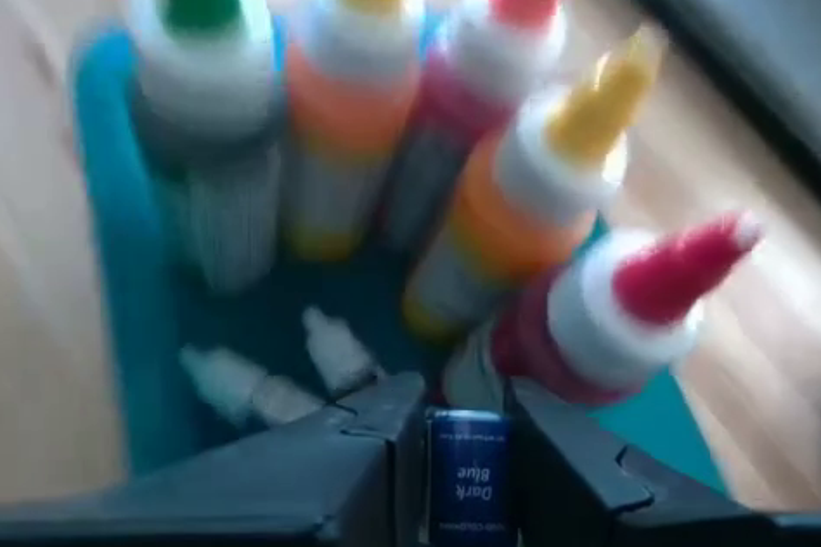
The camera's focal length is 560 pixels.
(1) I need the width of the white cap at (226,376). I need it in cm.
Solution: 1.6
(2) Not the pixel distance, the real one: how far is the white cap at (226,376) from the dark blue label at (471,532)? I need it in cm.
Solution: 10.4
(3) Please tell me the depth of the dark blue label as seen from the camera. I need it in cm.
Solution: 8.4
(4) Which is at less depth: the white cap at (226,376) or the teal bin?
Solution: white cap
